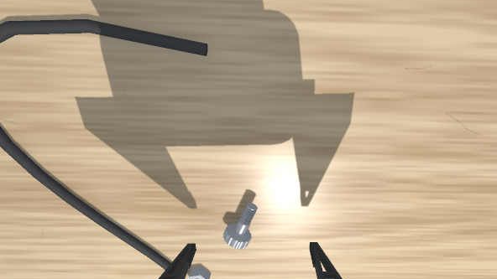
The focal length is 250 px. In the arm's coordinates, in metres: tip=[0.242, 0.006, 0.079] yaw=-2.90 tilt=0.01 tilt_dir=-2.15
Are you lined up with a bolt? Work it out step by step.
Bolt: at (238, 232)
Where the gripper would land: (254, 220)
Offset right in the image ≈ -0.010 m
Offset up in the image ≈ -0.001 m
Image right, in the arm's axes = (cos(yaw), sin(yaw)) = (cos(-2.90), sin(-2.90)) = (-0.971, -0.239)
Image up, in the arm's axes = (-sin(yaw), cos(yaw)) = (0.239, -0.971)
Move = offset right × image right + offset up × image up = -0.010 × (-0.971, -0.239) + (-0.001) × (0.239, -0.971) = (0.009, 0.003) m
Goal = tip + move = (0.242, 0.006) + (0.009, 0.003) = (0.251, 0.009) m
Length of the move = √(0.009² + 0.003²) = 0.009 m
Lined up (within 0.02 m)? 0.009 < 0.02, so yes
